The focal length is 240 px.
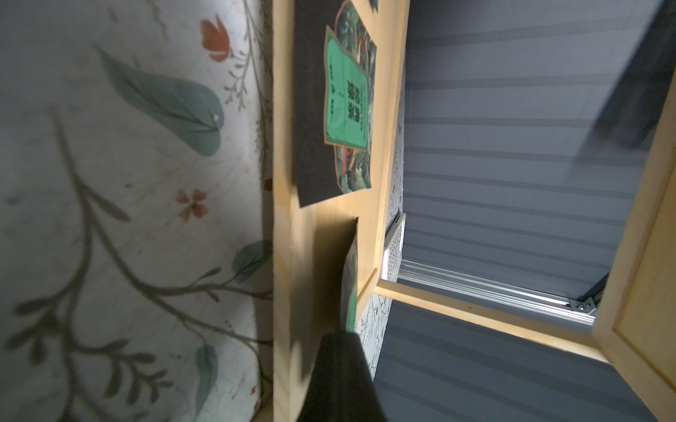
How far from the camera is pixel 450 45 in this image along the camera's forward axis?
0.346 m

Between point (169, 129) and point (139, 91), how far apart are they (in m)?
0.010

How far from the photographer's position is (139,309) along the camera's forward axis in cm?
6.6

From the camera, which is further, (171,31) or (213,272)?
(213,272)

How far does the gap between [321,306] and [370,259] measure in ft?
0.361

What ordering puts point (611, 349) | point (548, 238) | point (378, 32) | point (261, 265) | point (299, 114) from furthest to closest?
point (548, 238) → point (611, 349) → point (378, 32) → point (261, 265) → point (299, 114)

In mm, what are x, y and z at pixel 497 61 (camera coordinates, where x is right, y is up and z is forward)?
(228, 199, 337)

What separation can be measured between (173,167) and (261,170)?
37mm

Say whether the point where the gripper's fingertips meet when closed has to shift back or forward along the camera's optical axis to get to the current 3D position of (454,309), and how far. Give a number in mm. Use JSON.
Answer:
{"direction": "forward", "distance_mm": 130}

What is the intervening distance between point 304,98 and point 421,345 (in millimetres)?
639

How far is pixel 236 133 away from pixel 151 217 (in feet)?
0.127

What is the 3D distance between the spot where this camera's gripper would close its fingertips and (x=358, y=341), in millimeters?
12

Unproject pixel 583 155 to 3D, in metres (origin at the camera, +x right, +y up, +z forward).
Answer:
(0.387, 0.081, 0.371)

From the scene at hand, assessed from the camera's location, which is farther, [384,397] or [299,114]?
[384,397]

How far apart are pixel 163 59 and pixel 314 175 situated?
51mm

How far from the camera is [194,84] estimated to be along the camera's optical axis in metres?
0.071

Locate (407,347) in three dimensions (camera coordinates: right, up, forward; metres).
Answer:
(0.170, -0.311, 0.573)

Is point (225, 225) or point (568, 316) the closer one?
point (225, 225)

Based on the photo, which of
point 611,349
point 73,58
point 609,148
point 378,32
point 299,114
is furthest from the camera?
point 609,148

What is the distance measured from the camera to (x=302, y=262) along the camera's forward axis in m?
0.095

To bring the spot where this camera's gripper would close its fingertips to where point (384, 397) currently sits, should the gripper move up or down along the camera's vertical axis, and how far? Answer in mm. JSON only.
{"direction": "down", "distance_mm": 330}

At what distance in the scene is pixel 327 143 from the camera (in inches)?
3.59

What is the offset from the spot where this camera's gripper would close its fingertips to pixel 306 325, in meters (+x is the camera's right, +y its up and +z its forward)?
(-0.014, 0.003, 0.010)

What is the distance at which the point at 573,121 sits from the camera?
34.9 centimetres

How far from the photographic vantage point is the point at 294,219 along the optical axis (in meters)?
0.085

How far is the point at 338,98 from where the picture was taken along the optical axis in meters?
0.095

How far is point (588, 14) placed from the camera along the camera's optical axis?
280 mm
